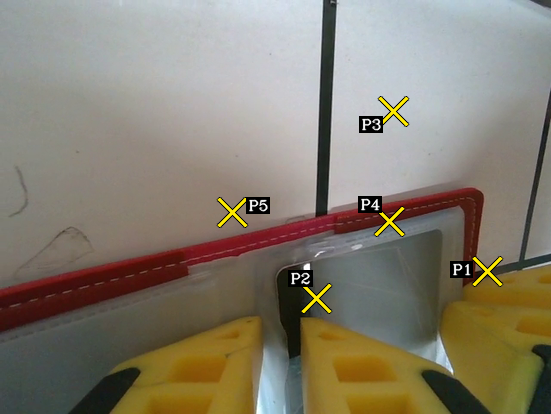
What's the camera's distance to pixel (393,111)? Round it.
10 cm
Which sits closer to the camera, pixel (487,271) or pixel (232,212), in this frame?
pixel (232,212)
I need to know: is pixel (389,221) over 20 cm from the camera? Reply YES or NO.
NO
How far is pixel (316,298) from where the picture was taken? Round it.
10 cm
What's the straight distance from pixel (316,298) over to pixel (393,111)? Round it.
6 cm
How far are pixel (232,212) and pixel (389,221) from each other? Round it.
5 cm
